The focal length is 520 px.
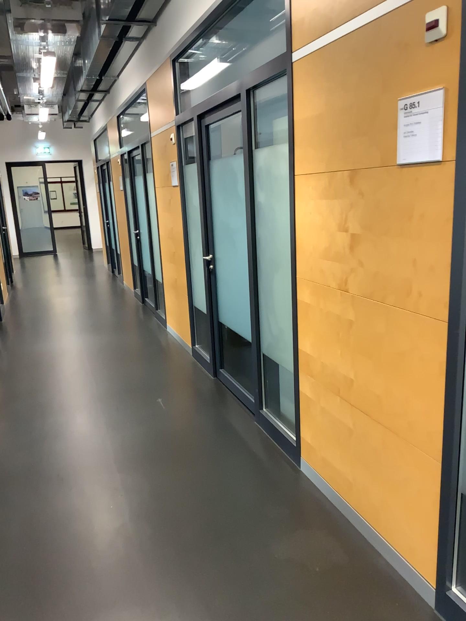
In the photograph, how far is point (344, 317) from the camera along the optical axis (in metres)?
2.23

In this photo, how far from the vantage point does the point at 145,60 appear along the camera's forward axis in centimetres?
483

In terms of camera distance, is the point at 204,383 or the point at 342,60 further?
the point at 204,383

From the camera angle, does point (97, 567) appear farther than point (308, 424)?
No

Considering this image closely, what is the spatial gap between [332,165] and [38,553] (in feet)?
6.84

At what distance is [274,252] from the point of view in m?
2.94

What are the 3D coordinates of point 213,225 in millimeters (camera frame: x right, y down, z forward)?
(-139, -592, 3912)

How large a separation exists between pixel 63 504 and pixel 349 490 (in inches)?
55.2

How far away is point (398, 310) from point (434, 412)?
37cm

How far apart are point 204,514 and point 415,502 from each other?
40.1 inches

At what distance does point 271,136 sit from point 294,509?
2.01 metres

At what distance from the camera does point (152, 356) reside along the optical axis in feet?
15.5

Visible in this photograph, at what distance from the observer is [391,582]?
2006 millimetres

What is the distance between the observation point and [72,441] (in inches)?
126

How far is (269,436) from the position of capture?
3166mm

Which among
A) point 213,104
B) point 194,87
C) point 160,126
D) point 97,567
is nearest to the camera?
point 97,567

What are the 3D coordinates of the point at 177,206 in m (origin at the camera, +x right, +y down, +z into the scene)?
(-0.50, -0.89, 4.71)

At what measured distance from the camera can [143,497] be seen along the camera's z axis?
103 inches

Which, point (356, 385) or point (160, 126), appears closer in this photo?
point (356, 385)

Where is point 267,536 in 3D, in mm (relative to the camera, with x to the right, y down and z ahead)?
(155, 1030, 2285)

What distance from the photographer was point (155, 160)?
16.2 ft

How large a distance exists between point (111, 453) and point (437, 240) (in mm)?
2243

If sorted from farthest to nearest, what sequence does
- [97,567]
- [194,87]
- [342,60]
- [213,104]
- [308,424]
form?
[194,87]
[213,104]
[308,424]
[97,567]
[342,60]
